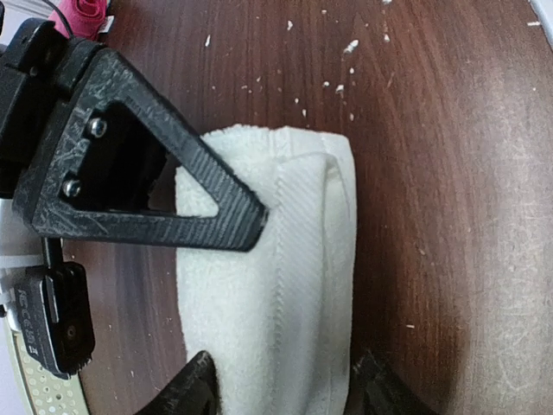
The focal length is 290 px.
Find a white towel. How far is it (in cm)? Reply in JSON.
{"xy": [268, 309], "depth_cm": 8.4}
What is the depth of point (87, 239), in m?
0.08
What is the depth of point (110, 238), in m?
0.08
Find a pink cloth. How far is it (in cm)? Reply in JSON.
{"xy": [85, 15], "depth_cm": 24.1}
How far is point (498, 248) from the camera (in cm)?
8.4
